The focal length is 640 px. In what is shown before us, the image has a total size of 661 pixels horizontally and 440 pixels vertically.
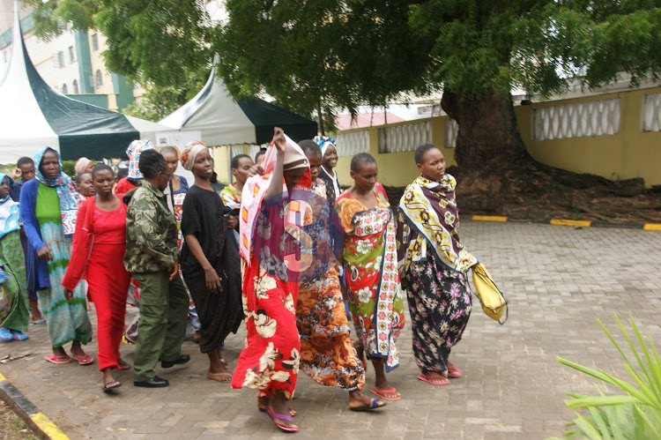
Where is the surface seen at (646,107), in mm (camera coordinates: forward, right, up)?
(12109, 6017, 2148)

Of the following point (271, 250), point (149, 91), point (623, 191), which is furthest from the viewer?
point (149, 91)

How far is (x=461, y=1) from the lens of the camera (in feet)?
33.8

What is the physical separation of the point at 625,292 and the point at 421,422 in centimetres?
399

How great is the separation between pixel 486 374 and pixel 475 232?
723 cm

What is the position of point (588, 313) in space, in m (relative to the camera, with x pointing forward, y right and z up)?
(6.22, 2.52, -0.91)

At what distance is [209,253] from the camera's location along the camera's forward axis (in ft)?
16.1

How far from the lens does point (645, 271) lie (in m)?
7.84

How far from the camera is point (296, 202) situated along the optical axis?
3986 millimetres

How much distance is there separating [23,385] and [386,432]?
316cm

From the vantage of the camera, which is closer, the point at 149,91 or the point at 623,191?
the point at 623,191

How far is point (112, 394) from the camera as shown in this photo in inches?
191

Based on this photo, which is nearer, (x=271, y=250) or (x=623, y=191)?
(x=271, y=250)

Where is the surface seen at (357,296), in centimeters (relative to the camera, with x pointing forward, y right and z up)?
(437, 18, -53)

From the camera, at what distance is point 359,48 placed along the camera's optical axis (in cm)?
1313

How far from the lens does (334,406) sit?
436 centimetres

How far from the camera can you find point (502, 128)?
44.2 ft

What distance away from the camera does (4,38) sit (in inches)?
1251

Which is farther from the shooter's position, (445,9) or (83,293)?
(445,9)

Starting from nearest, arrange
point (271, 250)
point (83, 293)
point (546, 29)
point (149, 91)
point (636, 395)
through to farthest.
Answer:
point (636, 395) → point (271, 250) → point (83, 293) → point (546, 29) → point (149, 91)

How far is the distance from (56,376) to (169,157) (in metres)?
2.18

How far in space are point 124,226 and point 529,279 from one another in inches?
197

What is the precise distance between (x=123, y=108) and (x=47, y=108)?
2143 centimetres
